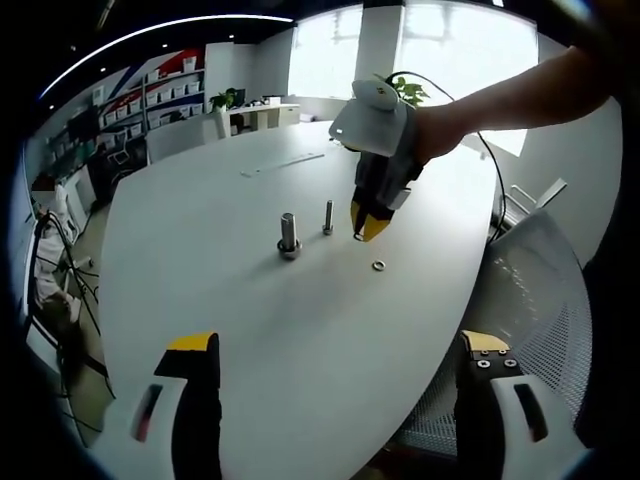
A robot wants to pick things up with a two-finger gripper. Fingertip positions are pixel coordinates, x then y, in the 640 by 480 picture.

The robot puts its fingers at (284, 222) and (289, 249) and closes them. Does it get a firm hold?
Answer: Yes

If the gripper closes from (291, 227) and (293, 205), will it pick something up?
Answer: No

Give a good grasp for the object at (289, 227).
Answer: [[271, 234], [306, 234]]

